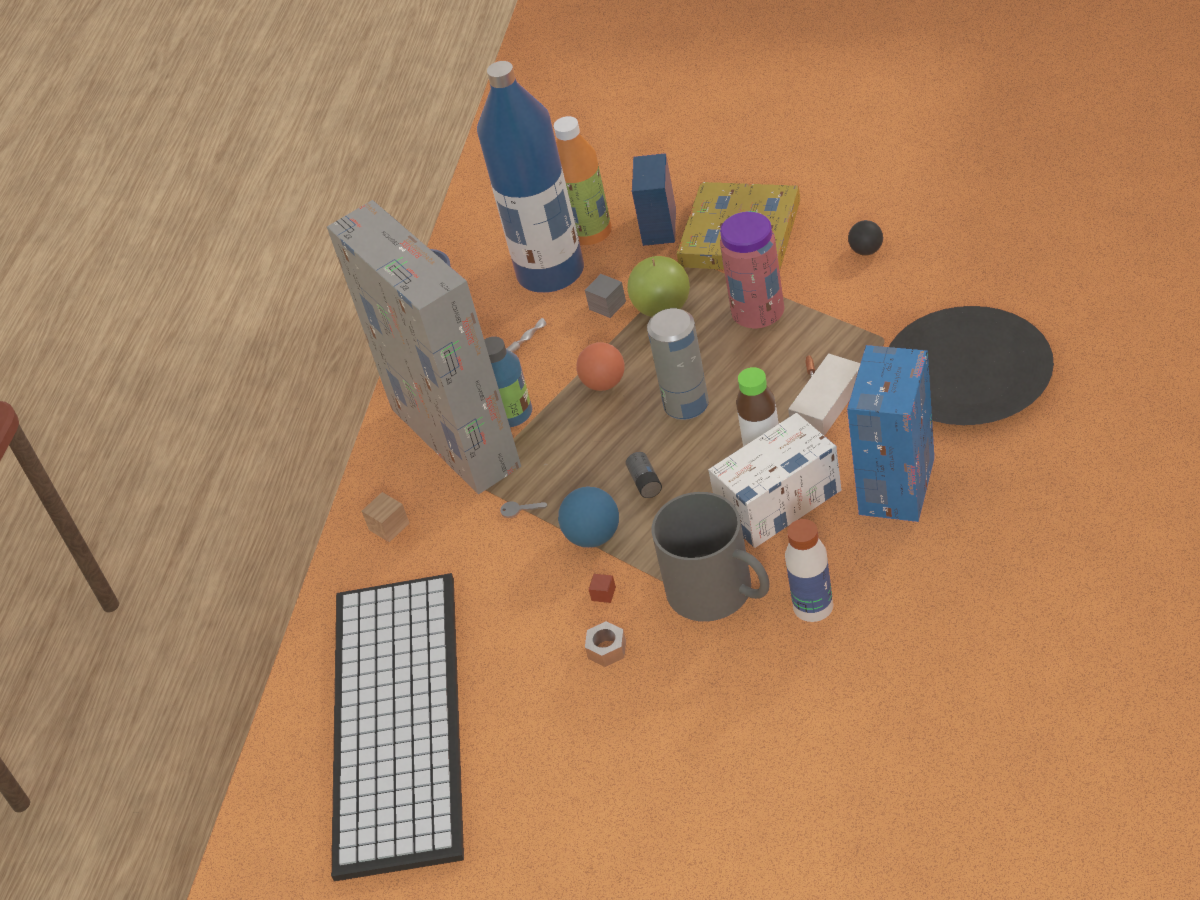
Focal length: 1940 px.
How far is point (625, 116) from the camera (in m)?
2.646
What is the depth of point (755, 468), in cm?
206.9
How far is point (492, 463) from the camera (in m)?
2.198
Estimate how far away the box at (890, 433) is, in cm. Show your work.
Physical size ≈ 19.0 cm
Endpoints: (885, 347), (896, 518)
Size in pixels = sqrt((896 - 885)^2 + (518 - 347)^2) = 171 px
Depth = focal length * physical size / size in pixels = 1940 * 19.0 / 171 = 215.6 cm
